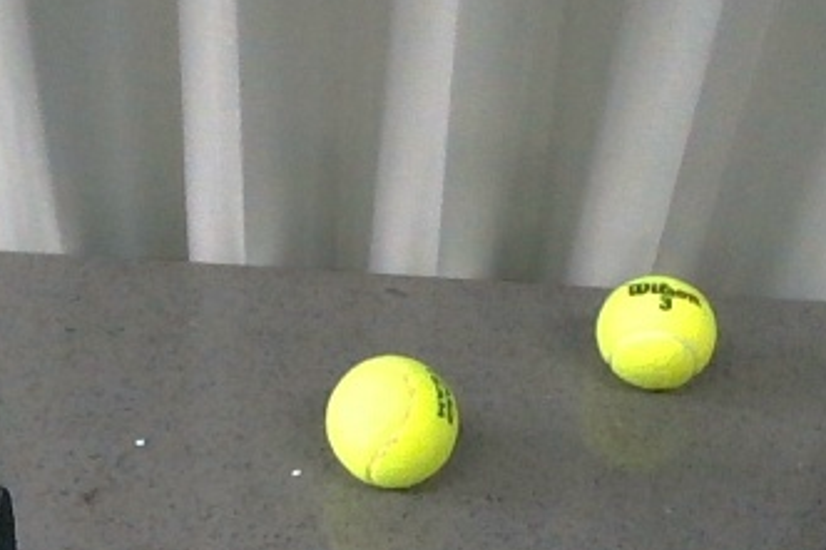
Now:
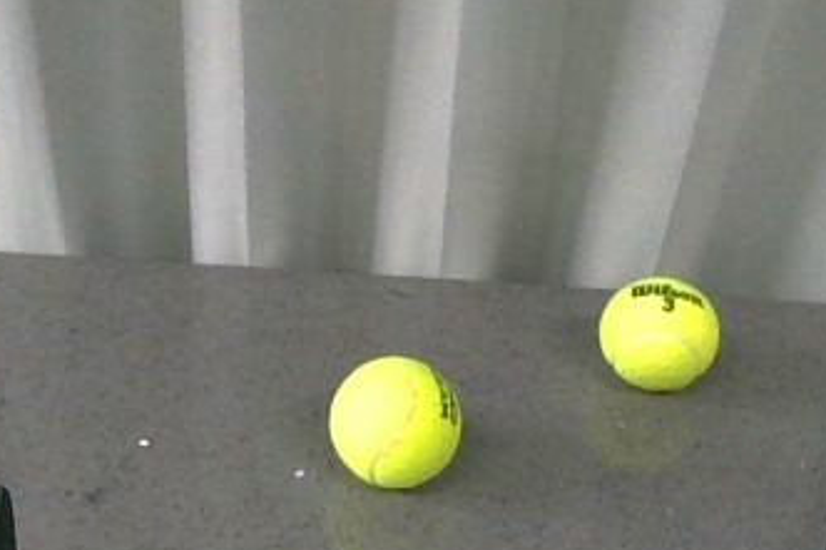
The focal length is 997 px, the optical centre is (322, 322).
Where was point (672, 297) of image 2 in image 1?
[669, 295]
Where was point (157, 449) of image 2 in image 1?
[154, 448]
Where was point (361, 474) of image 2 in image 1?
[358, 473]
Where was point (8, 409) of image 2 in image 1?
[4, 409]
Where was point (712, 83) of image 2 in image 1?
[709, 81]
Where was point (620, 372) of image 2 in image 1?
[617, 370]
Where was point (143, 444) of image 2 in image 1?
[139, 443]
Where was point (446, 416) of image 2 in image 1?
[443, 415]
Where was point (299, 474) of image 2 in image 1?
[296, 473]
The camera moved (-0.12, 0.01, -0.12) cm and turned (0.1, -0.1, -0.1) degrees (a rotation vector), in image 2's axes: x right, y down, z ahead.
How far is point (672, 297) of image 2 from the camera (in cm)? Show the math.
Match in image 1: (669, 295)
Lens distortion: small
With the camera's turn undone = (669, 295) rotated by (-0.1, 0.1, 0.1) degrees = (671, 297)
Shift in x = 671 - 672 = -1 px, too small to triangulate
Depth: about 58.1 cm
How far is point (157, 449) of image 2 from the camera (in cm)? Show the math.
Match in image 1: (154, 448)
Lens distortion: small
With the camera's turn undone = (154, 448) rotated by (-0.1, 0.1, 0.1) degrees = (156, 449)
Shift in x = 156 - 157 = -1 px, too small to triangulate
Depth: about 53.1 cm
